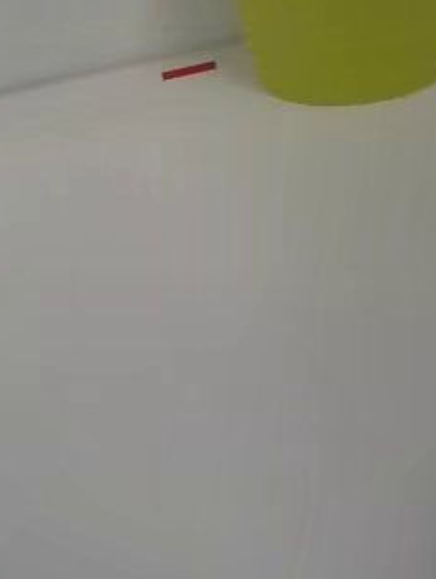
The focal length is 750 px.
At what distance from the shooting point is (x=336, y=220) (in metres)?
0.409

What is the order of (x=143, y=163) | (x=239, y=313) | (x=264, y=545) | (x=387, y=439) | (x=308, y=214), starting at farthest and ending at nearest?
(x=143, y=163)
(x=308, y=214)
(x=239, y=313)
(x=387, y=439)
(x=264, y=545)

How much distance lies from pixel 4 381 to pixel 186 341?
8.8 centimetres

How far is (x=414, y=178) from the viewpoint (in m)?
0.426

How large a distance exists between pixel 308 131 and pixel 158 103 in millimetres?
142

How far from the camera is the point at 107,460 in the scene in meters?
0.308

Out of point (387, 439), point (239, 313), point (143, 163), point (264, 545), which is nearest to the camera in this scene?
point (264, 545)

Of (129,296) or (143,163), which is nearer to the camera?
(129,296)

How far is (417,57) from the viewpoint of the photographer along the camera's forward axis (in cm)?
50.0

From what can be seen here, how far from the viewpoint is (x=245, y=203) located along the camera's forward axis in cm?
44.2

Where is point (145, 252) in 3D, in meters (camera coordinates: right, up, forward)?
(-0.041, 0.021, 0.421)

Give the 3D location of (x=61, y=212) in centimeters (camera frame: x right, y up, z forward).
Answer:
(-9.9, 4.9, 47.4)

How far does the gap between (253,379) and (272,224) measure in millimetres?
120

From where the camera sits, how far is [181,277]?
0.396 m

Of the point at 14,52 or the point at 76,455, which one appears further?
the point at 14,52

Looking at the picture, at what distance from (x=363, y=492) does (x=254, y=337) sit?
0.098m

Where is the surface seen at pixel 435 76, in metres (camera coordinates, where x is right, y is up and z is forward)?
(0.154, 0.151, 0.517)

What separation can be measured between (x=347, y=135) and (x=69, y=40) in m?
0.285

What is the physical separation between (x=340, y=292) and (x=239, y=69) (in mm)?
309

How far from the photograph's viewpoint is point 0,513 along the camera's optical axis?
0.298 meters

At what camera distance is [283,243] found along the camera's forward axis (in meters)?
0.401

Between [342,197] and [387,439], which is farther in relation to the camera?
[342,197]

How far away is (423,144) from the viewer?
1.487 feet
